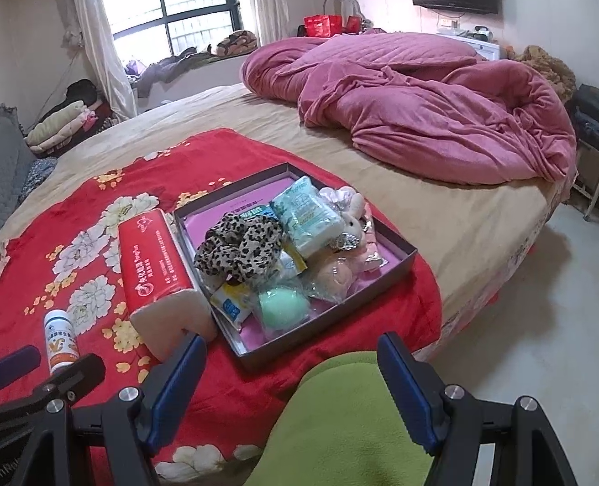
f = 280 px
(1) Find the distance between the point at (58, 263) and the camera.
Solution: 426 mm
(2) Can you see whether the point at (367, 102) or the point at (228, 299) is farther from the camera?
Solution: the point at (367, 102)
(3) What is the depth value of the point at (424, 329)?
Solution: 292 mm
